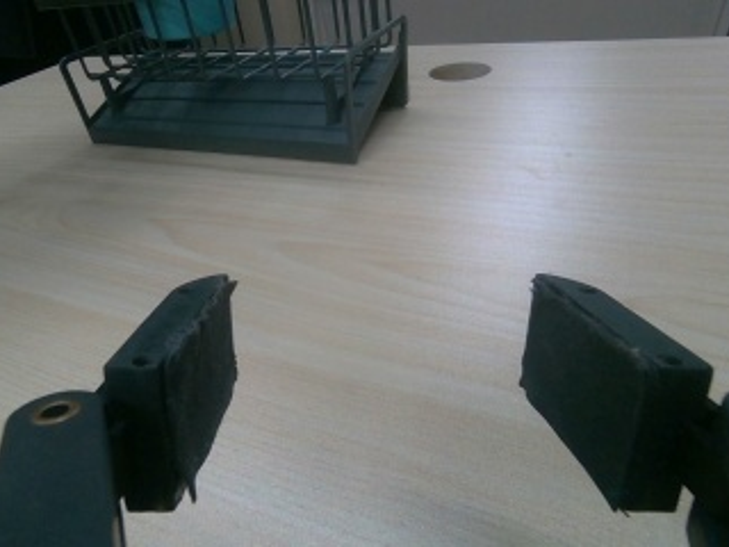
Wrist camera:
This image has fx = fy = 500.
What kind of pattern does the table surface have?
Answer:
The table has a pale wood-grain pattern.
If I drew a straight line from the surface at (493, 226) to the surface at (618, 222), how long would it be?
Answer:
Around 5.4 centimeters, point to point.
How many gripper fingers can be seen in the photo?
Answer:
There are two gripper fingers, one on each side.
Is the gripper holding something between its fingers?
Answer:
No, there is nothing between the gripper's fingers.
Could you work out the distance between the rack near (240, 112) and the surface at (133, 356)?
Answer:
The distance is about 29.9 centimeters.
The surface at (256, 208) is how far from the camera?
Answer:
The camera is 26.8 centimeters from the surface at (256, 208).
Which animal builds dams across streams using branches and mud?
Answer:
Beavers build dams from branches and mud.
distance camera the rack near (240, 112)
Answer:
That's 33.3 centimeters.
